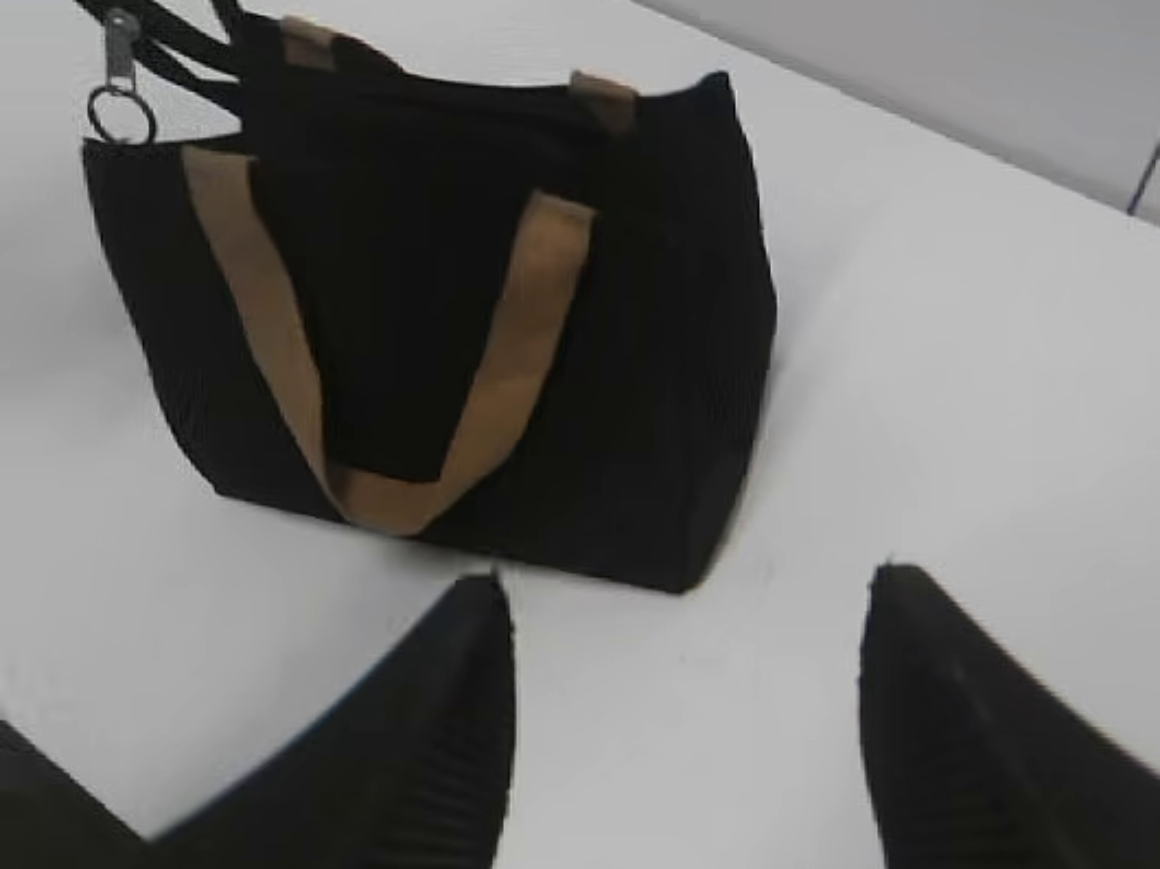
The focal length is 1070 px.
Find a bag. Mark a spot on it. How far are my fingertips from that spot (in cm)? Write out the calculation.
Where the fingertips would meet: at (695, 660), depth ≈ 12.1 cm
Bag: at (436, 281), depth ≈ 40.5 cm
Forward = object depth − fingertip depth = 40.5 − 12.1 = 28.4 cm
Right of the fingertips ≈ -10.0 cm
Down from the fingertips ≈ -8.3 cm
Total distance = √(forward² + right² + down²) = √(28.4² + (-10.0)² + (-8.3)²) = 31.2 cm
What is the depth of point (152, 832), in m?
0.443
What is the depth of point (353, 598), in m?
0.499
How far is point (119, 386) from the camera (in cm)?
56.6
